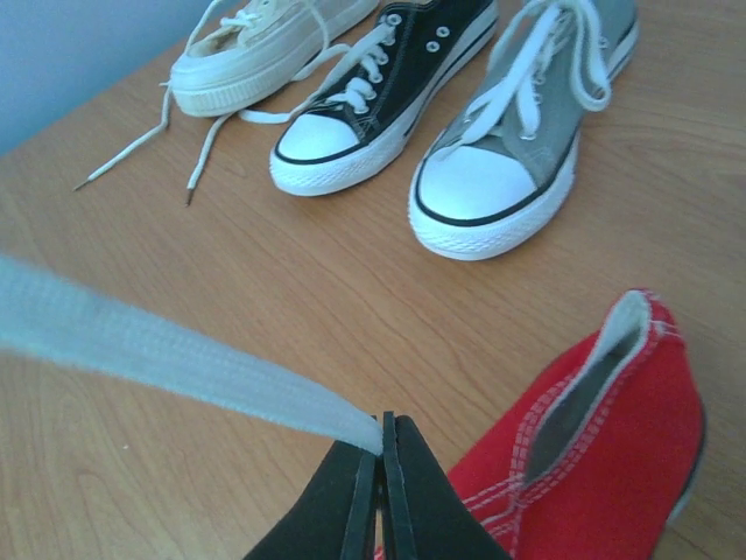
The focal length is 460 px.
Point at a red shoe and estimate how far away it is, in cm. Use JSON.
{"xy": [581, 475], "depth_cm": 16.1}
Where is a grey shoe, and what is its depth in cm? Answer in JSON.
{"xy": [493, 180], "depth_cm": 24.5}
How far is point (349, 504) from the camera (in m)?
0.063
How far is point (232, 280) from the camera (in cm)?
31.4
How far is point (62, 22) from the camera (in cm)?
53.6
